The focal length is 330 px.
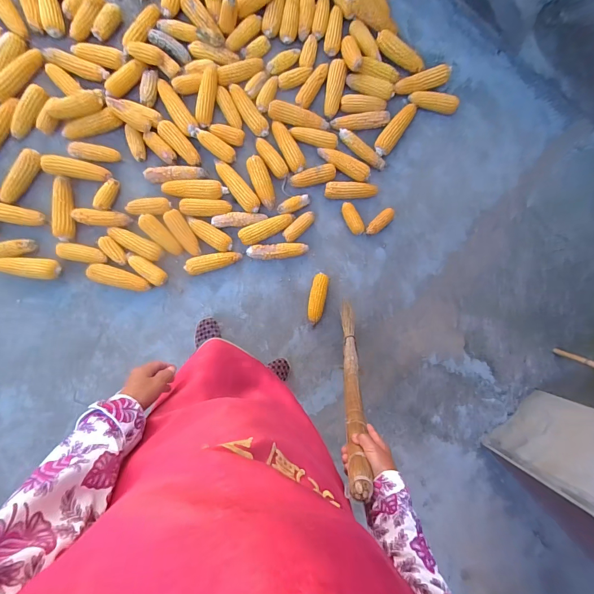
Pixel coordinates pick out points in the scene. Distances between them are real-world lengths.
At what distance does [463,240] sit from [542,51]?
0.713 meters

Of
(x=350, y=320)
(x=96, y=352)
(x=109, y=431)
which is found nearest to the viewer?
(x=109, y=431)

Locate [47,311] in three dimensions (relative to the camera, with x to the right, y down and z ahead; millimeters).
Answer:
(-872, 52, 1142)

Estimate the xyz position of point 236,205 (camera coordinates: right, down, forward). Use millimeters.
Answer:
(-226, -343, 1229)

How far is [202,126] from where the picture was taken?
45.63 inches

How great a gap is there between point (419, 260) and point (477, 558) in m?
1.261

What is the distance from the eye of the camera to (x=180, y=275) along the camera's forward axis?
1180 mm

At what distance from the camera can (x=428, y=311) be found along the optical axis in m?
1.221

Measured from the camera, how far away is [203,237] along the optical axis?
1131 mm

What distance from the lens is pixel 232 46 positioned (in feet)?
3.895

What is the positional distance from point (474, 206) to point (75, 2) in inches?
63.02

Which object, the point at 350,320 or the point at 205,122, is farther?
the point at 205,122

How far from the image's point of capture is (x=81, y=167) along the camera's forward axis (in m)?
1.124

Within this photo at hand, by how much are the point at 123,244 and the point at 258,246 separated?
0.457 meters

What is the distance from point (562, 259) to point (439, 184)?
0.553 metres

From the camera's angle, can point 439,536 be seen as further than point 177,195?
Yes

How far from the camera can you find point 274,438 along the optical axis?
0.378 m

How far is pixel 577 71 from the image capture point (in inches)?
45.22

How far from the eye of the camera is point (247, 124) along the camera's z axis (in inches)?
46.12

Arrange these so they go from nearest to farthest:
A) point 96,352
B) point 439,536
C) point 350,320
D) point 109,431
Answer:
point 109,431 → point 350,320 → point 96,352 → point 439,536

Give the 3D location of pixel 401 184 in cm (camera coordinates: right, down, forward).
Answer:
(40.2, -43.2, 125.5)

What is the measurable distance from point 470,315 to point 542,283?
0.292m
